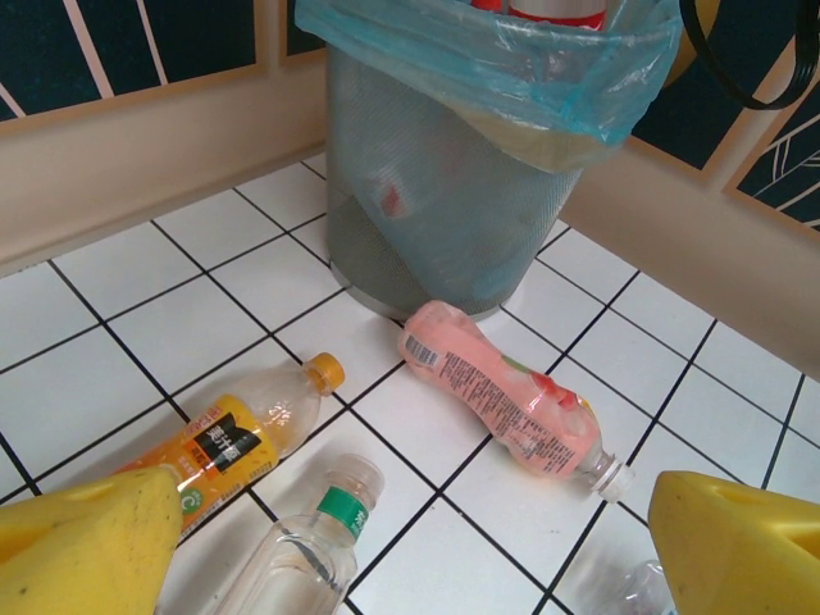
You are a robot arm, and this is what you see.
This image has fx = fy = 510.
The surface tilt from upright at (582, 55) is 22°.
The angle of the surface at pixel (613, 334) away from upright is 90°.
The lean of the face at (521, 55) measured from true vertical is 20°.
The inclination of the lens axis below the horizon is 47°.
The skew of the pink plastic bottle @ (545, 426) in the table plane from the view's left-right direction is 41°.
